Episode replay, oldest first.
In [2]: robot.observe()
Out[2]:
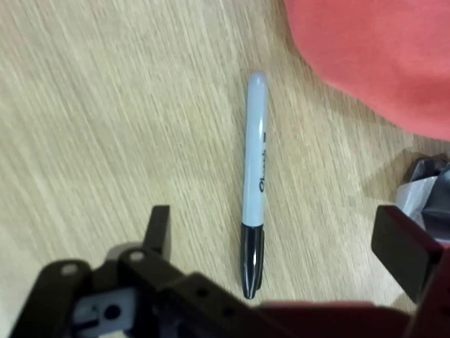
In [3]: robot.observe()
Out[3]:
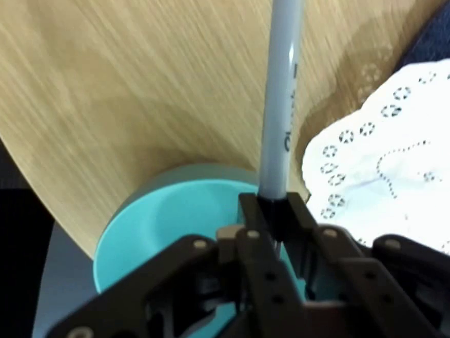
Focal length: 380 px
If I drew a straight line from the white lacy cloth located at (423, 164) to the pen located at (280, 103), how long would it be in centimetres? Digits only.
19.4
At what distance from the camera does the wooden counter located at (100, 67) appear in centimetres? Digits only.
24.9
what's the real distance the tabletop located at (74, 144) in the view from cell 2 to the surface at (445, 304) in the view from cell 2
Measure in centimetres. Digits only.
17.9
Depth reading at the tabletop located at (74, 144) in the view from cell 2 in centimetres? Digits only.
20.1
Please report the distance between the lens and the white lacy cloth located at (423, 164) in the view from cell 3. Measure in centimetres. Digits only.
29.2
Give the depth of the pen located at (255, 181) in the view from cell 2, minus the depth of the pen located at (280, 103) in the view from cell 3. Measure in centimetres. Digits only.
5.4
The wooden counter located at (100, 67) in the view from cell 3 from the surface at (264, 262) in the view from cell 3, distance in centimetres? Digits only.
19.7
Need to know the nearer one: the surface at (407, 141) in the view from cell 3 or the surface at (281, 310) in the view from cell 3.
surface at (281, 310) in the view from cell 3
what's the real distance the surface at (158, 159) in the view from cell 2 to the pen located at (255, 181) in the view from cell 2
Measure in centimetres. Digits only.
5.4
